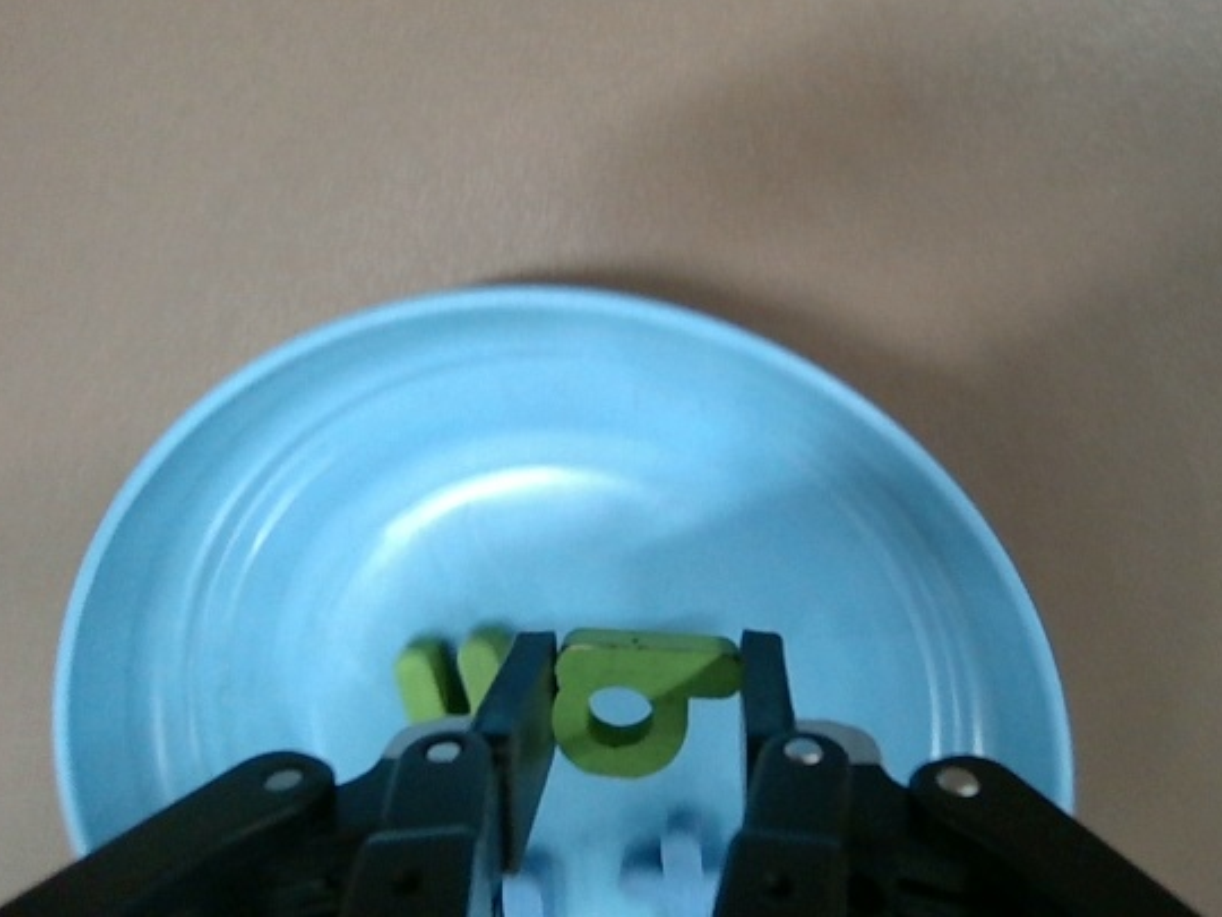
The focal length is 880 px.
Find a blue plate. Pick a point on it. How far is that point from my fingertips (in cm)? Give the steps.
Where the fingertips would meet: at (644, 715), depth: about 16.4 cm
Blue plate: at (528, 458), depth: about 18.0 cm
Forward = object depth - fingertip depth = 18.0 - 16.4 = 1.6 cm
Right of the fingertips: about -2.5 cm
Down from the fingertips: about -4.7 cm
Distance = sqrt(forward^2 + right^2 + down^2) = sqrt(1.6^2 + (-2.5)^2 + (-4.7)^2) = 5.6 cm
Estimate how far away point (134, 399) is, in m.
0.19
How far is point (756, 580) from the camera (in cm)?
18.1
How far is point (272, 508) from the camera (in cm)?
18.2
